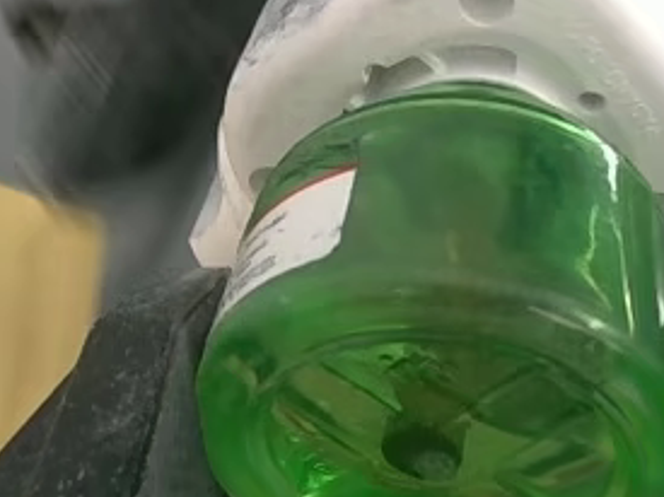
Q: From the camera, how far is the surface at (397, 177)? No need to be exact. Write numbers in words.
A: Eighty millimetres
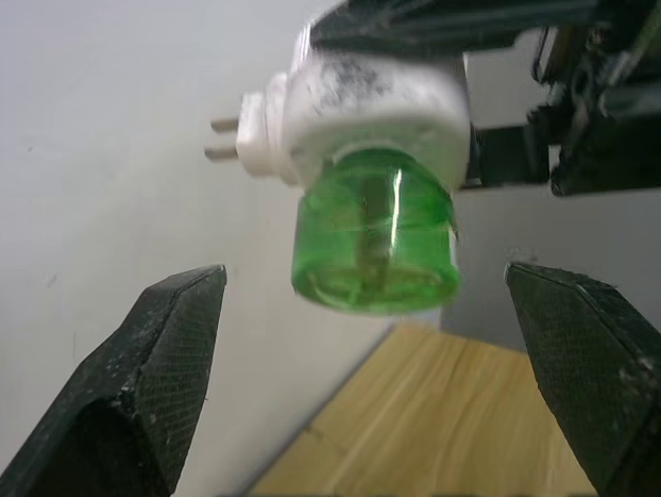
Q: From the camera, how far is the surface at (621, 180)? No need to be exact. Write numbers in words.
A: One hundred twenty millimetres
